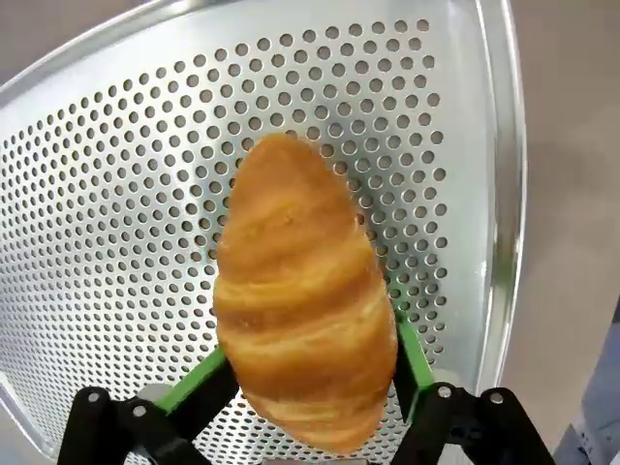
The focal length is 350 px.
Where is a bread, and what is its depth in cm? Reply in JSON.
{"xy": [299, 292], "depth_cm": 9.7}
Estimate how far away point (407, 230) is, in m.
0.134
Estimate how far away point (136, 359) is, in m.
0.172
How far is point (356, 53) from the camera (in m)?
0.109
